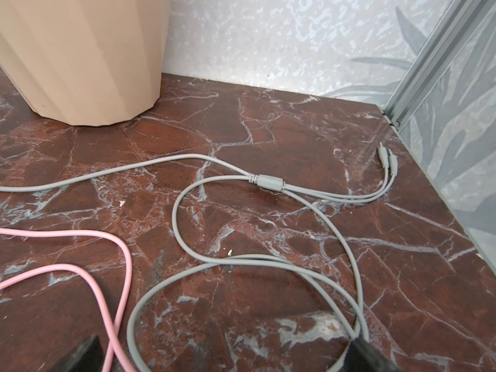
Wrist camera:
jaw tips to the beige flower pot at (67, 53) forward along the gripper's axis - 17.5cm.
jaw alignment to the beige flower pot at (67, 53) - Left by 12.2cm, up by 10.1cm.
